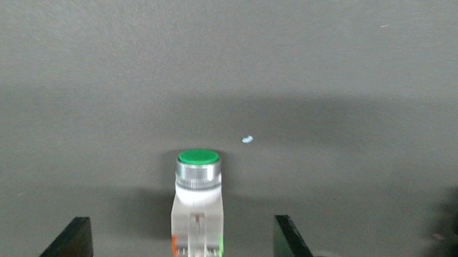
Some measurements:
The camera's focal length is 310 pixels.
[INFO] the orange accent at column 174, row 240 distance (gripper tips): 2.1 centimetres
